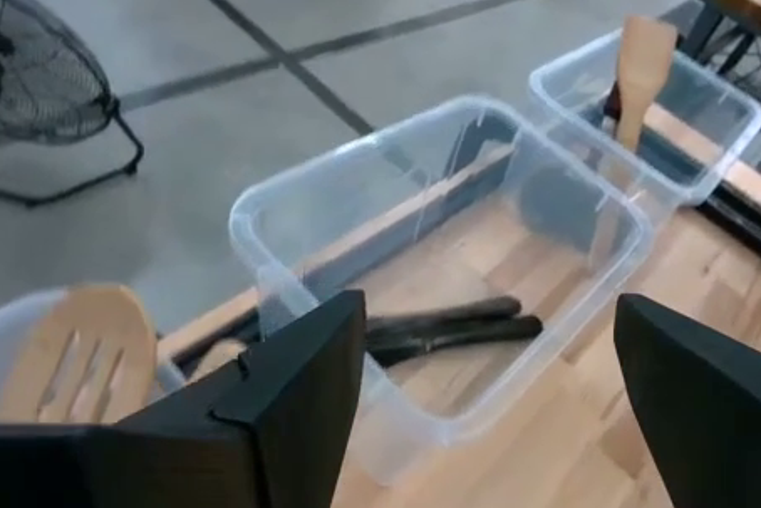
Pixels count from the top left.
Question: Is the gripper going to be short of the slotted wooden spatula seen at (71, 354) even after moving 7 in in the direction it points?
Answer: No.

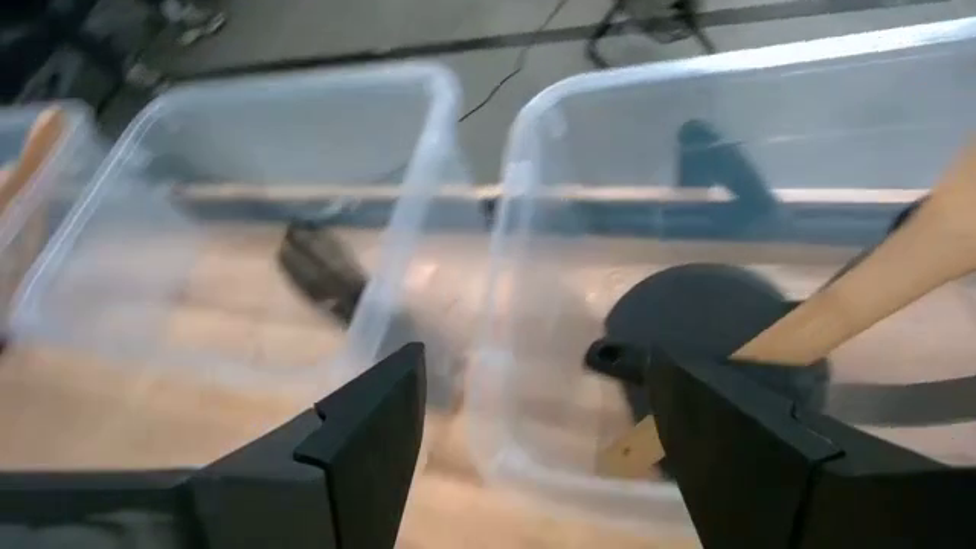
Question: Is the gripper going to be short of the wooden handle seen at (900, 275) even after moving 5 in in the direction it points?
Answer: No.

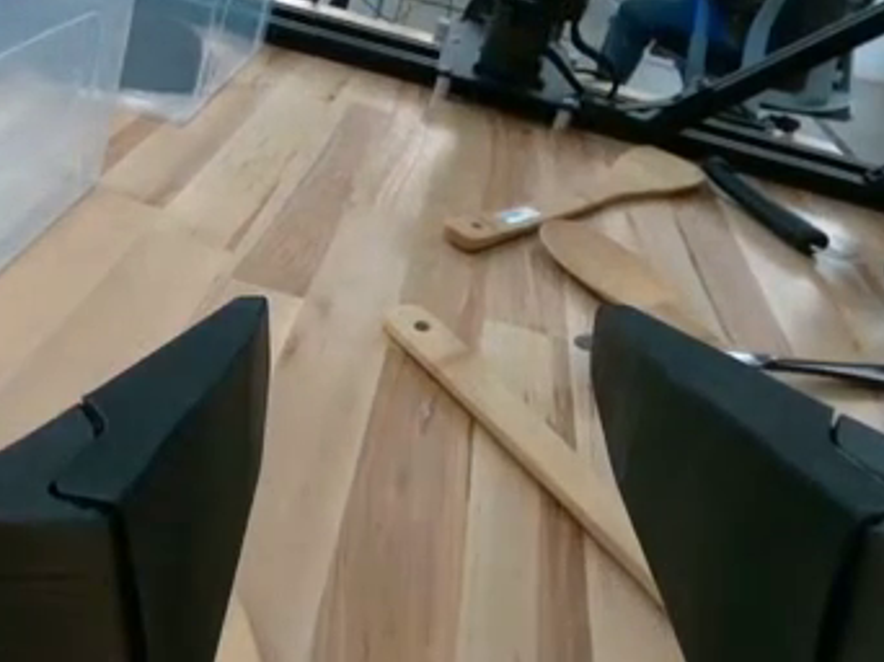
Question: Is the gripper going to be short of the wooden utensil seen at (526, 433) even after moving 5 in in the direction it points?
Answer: Yes.

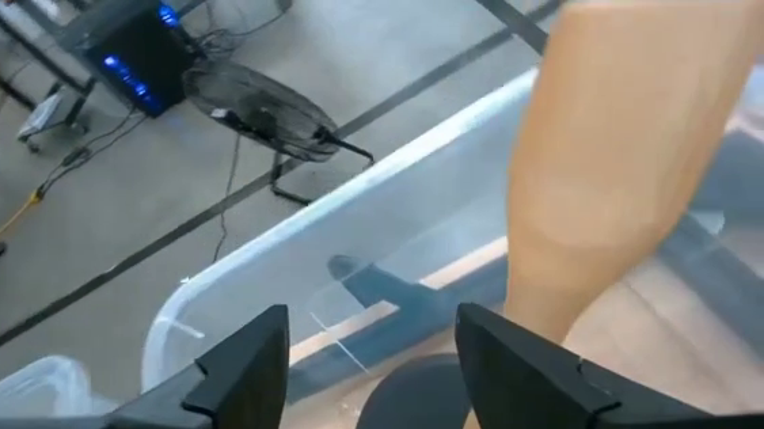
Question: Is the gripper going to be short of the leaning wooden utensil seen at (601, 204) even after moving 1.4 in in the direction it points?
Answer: Yes.

